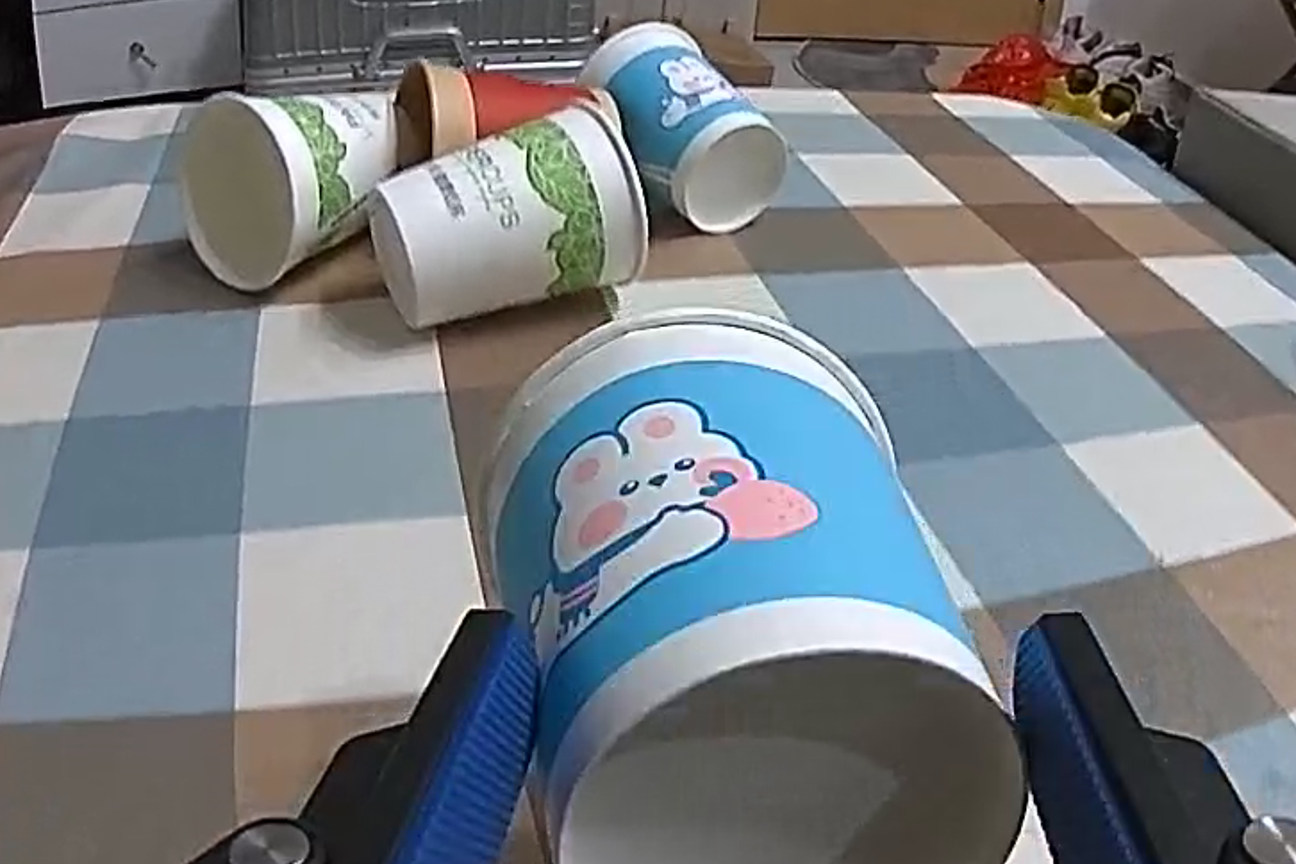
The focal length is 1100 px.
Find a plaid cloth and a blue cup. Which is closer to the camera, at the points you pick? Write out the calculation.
Plaid cloth: at (25, 559), depth ≈ 24.4 cm
Blue cup: at (779, 768), depth ≈ 10.6 cm
Depths: 10.6 < 24.4
Closer to the camera: blue cup
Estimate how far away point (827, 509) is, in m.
0.123
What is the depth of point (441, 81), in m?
0.392
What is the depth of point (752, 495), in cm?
12.3
